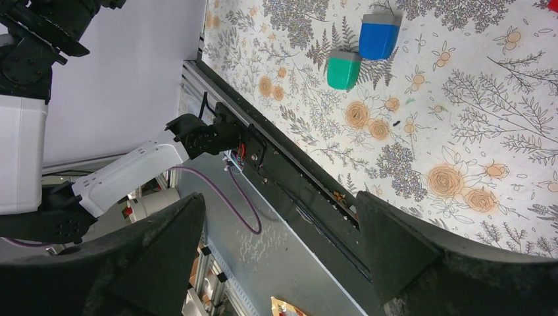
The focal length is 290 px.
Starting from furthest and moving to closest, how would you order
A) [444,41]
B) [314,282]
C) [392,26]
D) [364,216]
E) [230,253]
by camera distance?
[230,253] > [314,282] > [392,26] > [444,41] > [364,216]

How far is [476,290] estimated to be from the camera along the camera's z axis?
5.7 cm

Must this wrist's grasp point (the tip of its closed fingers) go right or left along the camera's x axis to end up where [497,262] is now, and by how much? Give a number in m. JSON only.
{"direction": "right", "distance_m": 0.041}

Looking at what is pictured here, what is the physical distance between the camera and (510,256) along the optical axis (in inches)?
2.53

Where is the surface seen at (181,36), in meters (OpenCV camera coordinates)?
(-0.267, -0.333, 0.756)

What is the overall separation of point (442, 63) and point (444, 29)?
1.43 inches

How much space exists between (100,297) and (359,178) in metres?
0.407

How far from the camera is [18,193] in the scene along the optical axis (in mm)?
402

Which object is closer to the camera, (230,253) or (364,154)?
(364,154)

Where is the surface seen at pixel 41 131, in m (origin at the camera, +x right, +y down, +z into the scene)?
(-0.331, -0.041, 0.388)

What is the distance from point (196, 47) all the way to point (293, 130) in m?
0.466

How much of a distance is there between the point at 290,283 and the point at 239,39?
53.7 centimetres

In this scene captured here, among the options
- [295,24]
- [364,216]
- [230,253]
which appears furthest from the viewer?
[230,253]

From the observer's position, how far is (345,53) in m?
0.389

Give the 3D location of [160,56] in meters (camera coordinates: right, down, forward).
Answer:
(-0.323, -0.277, 0.752)

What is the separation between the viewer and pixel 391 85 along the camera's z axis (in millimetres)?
371

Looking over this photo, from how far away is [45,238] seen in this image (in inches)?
17.40

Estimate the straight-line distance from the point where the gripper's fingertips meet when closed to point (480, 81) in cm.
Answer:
27.8

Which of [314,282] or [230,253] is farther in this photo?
[230,253]

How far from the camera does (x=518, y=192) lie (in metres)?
0.293

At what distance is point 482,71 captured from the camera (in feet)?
0.967

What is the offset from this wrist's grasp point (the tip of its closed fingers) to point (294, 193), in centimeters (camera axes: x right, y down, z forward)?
(2.6, 4.5, 40.7)

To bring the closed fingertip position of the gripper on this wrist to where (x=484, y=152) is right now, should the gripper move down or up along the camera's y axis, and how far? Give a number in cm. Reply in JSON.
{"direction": "up", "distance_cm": 2.8}

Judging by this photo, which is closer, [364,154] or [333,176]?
[364,154]

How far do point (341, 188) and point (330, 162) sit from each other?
0.160ft

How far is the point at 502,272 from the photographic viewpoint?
0.050 meters

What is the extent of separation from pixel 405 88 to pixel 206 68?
1.760 ft
